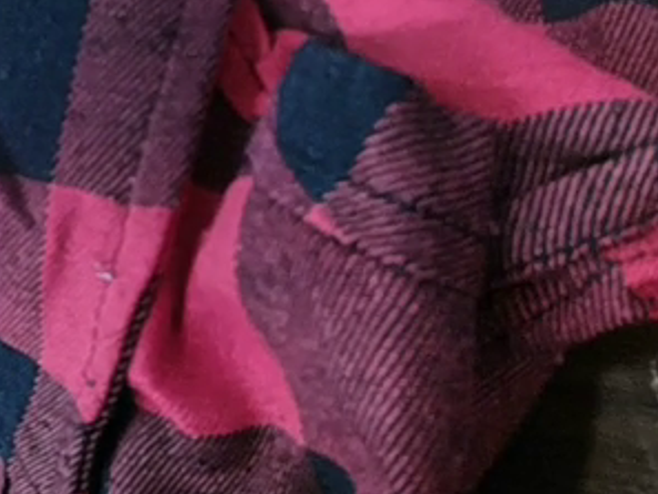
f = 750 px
By my estimate, the spot at pixel (43,83) is 109 millimeters from the camera.
Along the camera's viewing axis, the spot at pixel (360,262) is 81 millimeters out.
Relative to the camera, the spot at pixel (149,406) sits at a depth of 107 millimeters.
The spot at pixel (585,437) appears at a camera distance of 113 millimeters.
